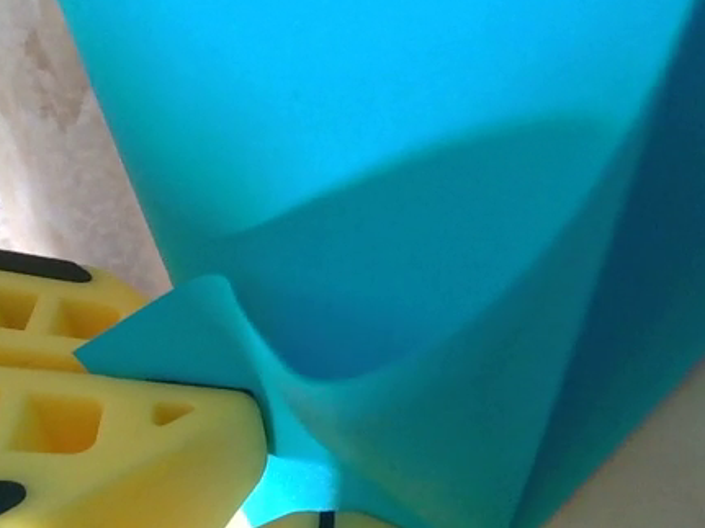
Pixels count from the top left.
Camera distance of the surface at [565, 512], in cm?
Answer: The depth is 6.1 centimetres.
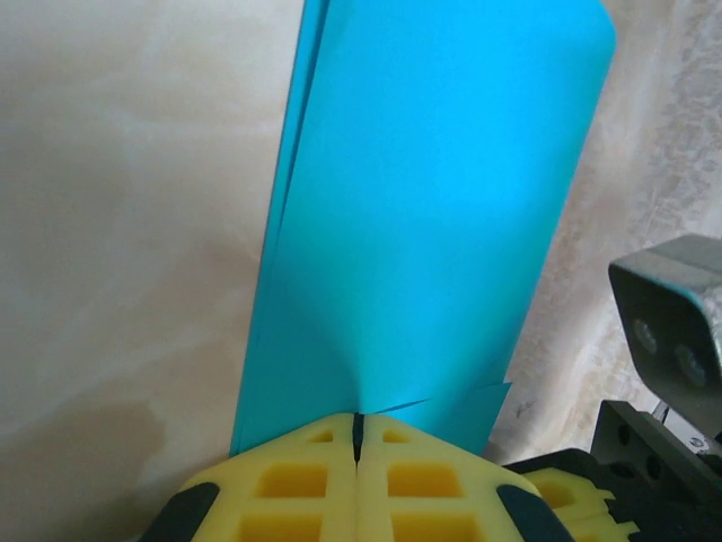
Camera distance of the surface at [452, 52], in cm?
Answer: The depth is 8.0 centimetres.
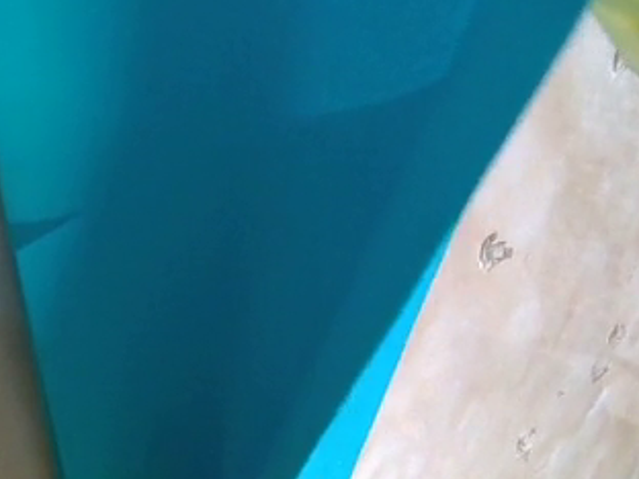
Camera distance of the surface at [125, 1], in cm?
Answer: The depth is 6.3 centimetres.
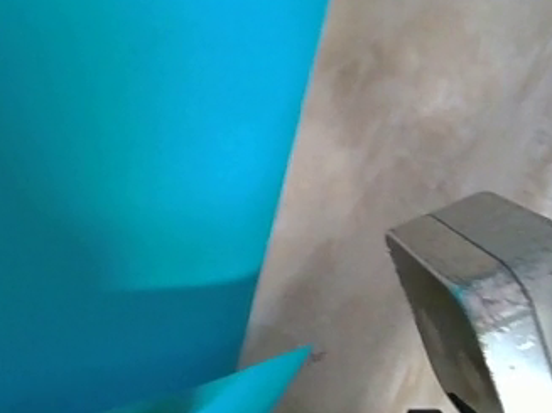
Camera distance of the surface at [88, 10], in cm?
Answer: The depth is 8.2 centimetres.
